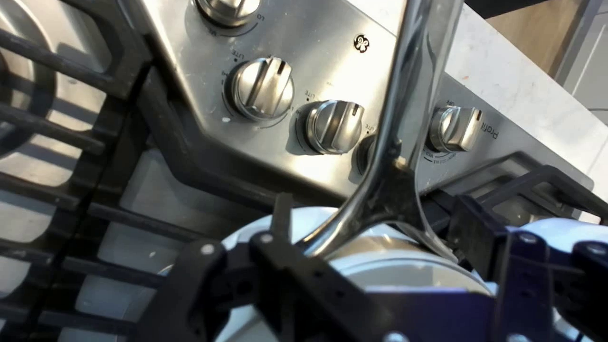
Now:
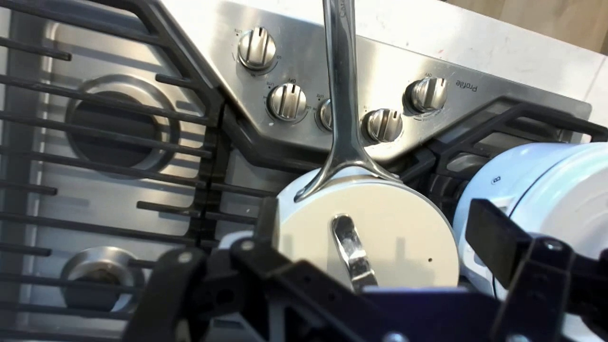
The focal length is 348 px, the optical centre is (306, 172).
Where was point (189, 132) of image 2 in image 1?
[72, 101]
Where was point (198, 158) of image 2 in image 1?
[77, 152]
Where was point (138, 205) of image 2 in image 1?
out of view
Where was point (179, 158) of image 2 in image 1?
[40, 145]
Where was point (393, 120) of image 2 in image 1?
hidden
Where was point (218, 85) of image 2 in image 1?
[147, 31]
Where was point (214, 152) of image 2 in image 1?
[111, 145]
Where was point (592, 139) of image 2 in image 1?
[600, 222]
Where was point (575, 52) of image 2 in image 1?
[589, 118]
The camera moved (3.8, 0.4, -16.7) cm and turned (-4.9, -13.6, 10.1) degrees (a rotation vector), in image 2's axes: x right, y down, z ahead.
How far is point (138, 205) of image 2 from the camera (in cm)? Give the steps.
Match in image 1: out of view, so can't triangulate
Depth by eye ≈ 40.3 cm
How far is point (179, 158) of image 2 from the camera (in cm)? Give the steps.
Match in image 1: (40, 145)
Lens distortion: small
Without the rotation = (40, 145) rotated by (4.9, 13.6, -10.1) degrees = (149, 155)
Parallax in x = 149 - 179 = -30 px
Pixels from centre = 149 - 306 = -157 px
Depth = (focal length * move right - pixels from centre * move ahead) / parallax = (348 * 3.8 - (-157) * (-16.7)) / (-30) = (1322.4 - 2621.9) / (-30) = -1299.5 / (-30) = 43.3 cm
